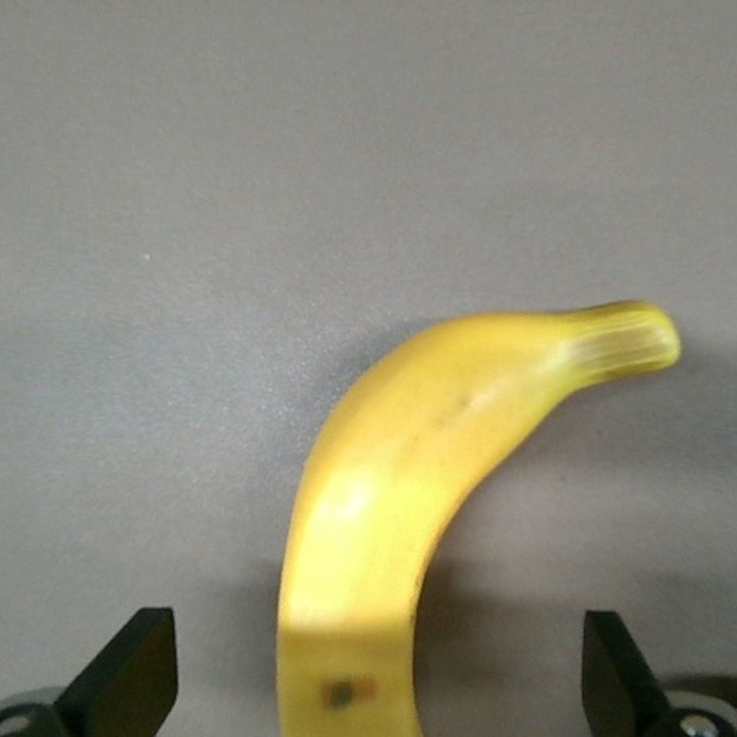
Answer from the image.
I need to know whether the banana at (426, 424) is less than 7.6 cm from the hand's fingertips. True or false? true
